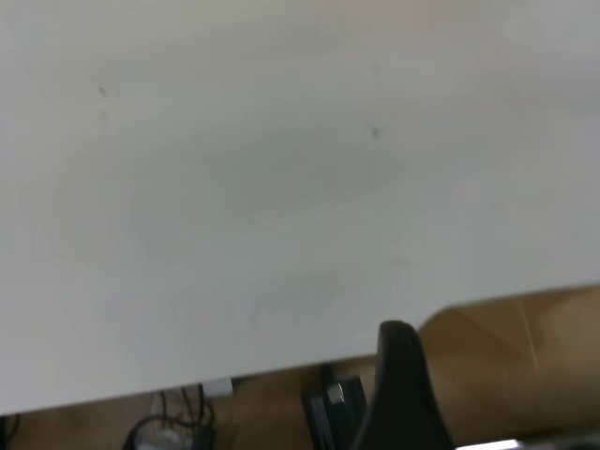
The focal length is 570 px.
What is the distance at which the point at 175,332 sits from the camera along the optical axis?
1.305ft

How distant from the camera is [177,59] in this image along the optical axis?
44.6 centimetres

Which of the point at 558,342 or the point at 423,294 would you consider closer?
the point at 423,294

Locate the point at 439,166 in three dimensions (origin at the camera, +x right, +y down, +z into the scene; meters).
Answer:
(0.097, -0.048, 0.419)

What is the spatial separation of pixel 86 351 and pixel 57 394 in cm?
3.3

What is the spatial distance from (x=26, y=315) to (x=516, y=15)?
424 mm

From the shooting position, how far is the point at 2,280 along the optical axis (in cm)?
41.1

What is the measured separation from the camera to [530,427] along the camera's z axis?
3.516ft

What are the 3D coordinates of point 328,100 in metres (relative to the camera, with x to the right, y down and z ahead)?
(0.017, -0.099, 0.435)

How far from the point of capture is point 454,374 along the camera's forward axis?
109.9 cm

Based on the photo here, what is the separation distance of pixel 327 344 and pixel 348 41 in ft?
0.759

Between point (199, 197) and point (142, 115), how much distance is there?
0.079 m

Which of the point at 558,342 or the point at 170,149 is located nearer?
the point at 170,149

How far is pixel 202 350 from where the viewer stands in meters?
0.394

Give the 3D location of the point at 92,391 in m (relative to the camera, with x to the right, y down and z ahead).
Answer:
(-0.144, 0.108, 0.391)

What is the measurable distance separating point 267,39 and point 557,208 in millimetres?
249

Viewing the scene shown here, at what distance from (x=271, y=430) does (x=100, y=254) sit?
32.21 inches

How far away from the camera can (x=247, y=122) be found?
1.419 ft

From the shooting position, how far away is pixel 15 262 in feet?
1.357

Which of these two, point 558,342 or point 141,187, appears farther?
point 558,342

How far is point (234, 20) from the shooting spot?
453 millimetres
